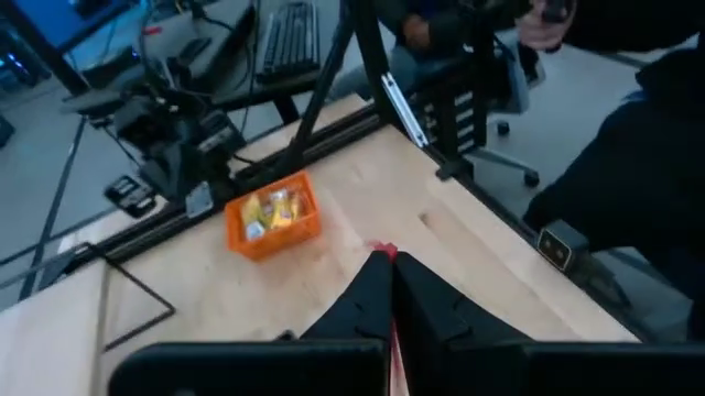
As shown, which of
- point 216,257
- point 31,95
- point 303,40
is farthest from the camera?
point 31,95

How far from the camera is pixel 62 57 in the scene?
90.0 centimetres

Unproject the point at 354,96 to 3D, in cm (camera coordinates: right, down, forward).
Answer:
(-0.3, -24.9, 84.2)

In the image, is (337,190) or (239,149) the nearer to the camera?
(239,149)

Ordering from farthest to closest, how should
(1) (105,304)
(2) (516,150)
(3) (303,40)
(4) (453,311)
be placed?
(2) (516,150), (3) (303,40), (1) (105,304), (4) (453,311)

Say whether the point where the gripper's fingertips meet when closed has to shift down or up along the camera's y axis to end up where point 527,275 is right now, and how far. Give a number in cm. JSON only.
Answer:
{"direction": "down", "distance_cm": 7.4}

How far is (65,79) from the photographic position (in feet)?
3.064

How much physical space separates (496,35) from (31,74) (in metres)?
5.174

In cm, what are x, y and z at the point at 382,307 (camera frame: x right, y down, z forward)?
(0.5, 2.1, 7.0)

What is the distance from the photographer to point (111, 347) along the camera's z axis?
546 mm

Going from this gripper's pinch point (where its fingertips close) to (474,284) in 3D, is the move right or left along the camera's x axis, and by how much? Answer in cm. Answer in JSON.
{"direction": "right", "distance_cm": 14.3}

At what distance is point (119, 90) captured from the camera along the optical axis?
1.514 feet

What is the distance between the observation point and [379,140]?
71.8 centimetres

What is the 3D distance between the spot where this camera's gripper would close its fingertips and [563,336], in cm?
37.8

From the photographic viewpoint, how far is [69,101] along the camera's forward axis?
0.971 meters

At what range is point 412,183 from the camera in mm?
612

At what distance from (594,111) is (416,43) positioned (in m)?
1.460

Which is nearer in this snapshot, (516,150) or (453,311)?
(453,311)

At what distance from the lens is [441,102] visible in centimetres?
76.4

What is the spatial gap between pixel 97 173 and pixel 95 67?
2073 millimetres

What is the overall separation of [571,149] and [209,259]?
166.5 centimetres

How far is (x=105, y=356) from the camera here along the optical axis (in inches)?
21.13

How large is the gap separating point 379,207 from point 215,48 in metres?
0.713

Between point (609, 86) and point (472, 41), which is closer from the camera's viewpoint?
point (472, 41)

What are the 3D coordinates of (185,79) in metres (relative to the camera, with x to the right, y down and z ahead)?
(-0.355, -0.255, 0.741)

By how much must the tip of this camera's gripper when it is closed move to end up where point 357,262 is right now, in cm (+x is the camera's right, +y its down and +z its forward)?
(-0.7, 7.2, 42.2)

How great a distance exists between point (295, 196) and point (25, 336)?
1.233ft
